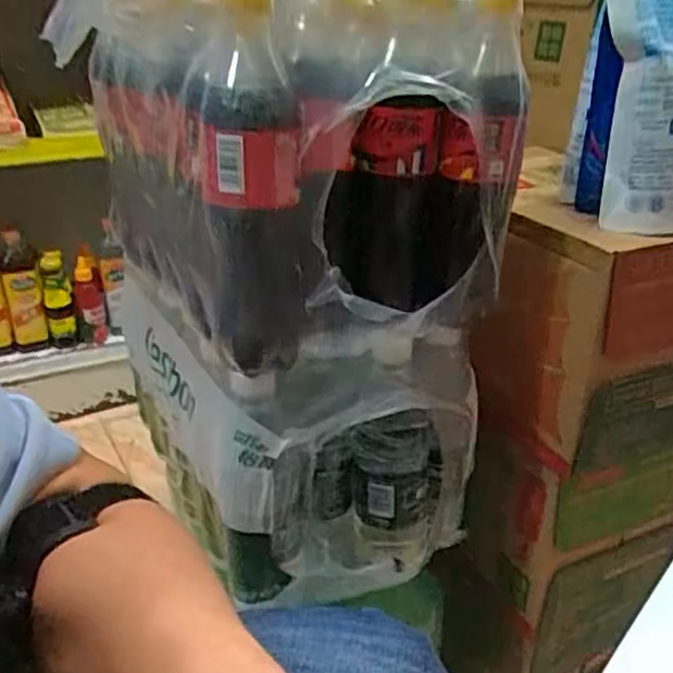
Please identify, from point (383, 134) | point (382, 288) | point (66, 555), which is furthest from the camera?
point (382, 288)

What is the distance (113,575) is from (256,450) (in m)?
0.23

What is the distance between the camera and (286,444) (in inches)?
20.79

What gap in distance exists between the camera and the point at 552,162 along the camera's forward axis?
30.19 inches

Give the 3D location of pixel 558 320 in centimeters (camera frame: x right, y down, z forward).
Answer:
(18.1, -1.3, 57.5)

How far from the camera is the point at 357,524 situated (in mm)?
608

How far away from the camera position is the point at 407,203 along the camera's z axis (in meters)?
0.54

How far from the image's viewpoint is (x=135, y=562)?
0.29m

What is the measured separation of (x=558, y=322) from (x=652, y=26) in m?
0.22

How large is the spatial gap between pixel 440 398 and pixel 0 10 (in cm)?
123.0

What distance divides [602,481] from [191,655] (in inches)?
19.39

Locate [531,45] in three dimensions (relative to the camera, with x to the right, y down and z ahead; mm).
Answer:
(234, -348, 865)

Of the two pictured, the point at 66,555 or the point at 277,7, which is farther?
the point at 277,7

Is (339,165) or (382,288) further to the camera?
(382,288)

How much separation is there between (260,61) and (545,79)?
1.722 ft

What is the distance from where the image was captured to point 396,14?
1.692 feet

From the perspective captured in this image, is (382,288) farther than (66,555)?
Yes

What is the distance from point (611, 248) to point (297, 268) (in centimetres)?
23.9

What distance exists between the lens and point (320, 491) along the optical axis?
0.58m

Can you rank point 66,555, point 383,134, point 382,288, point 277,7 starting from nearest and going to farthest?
point 66,555 < point 277,7 < point 383,134 < point 382,288

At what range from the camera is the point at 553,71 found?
85.9 centimetres

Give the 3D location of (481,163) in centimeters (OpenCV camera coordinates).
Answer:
(10.4, -12.4, 51.4)

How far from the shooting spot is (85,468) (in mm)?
355
